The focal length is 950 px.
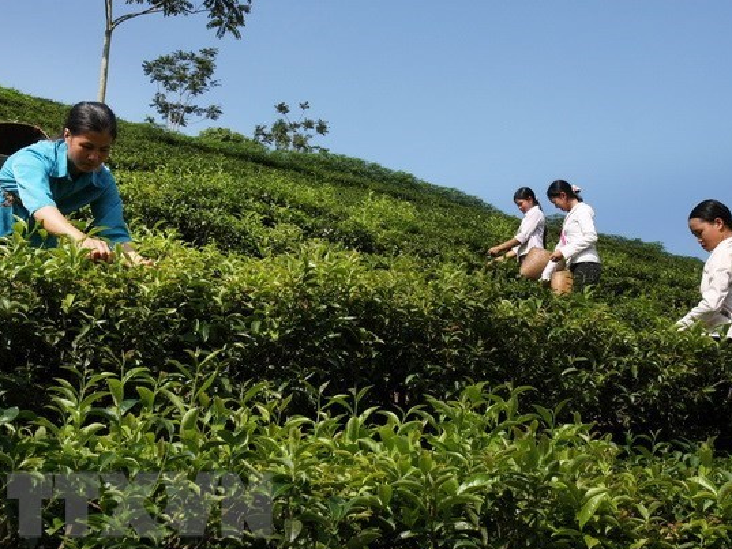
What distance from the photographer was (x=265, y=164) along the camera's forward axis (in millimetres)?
17776

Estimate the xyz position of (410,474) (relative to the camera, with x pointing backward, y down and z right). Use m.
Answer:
(-2.60, 0.55, 0.12)

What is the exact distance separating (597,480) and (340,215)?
8136 mm

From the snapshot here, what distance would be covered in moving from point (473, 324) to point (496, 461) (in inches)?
67.9

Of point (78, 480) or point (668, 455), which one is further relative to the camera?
point (668, 455)

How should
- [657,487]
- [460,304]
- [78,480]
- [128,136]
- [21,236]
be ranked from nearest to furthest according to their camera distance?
[78,480]
[657,487]
[21,236]
[460,304]
[128,136]

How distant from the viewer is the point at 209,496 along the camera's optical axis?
2403 millimetres

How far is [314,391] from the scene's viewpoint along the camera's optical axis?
3369mm

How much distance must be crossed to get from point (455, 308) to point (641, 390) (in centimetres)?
121

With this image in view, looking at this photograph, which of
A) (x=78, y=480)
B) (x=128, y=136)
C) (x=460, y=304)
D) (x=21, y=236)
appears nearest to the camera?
(x=78, y=480)

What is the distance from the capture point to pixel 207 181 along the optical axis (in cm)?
969

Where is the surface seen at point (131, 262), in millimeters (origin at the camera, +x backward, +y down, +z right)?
(-3823, -49, -943)

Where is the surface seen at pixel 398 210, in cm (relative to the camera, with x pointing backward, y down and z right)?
(-1267, -86, 44)

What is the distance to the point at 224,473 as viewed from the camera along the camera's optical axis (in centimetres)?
248

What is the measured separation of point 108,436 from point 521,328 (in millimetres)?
2392

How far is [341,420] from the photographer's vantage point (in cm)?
422

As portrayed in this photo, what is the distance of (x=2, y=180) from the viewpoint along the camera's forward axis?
4.13 m

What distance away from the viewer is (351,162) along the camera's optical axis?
2077 centimetres

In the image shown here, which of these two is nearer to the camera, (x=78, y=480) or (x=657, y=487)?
(x=78, y=480)

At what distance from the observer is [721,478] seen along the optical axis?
3.43 m

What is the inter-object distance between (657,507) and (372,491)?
940mm

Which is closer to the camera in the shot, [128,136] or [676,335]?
[676,335]

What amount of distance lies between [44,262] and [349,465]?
1539mm
